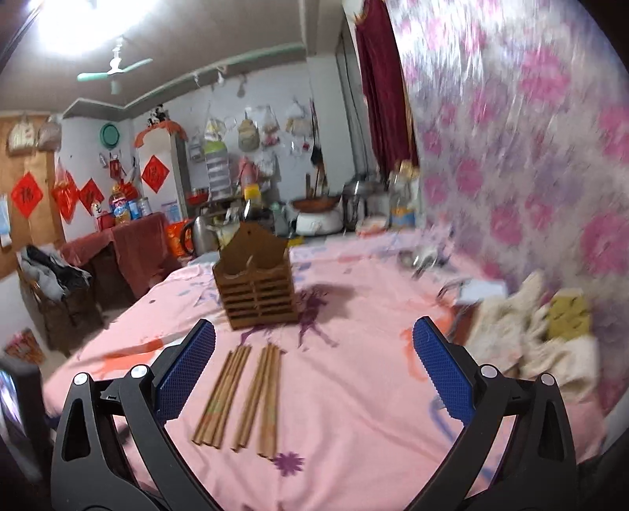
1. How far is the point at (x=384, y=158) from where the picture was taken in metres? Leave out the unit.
1.17
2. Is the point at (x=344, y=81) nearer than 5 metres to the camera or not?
Yep
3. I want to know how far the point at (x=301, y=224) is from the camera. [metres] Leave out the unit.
1.12
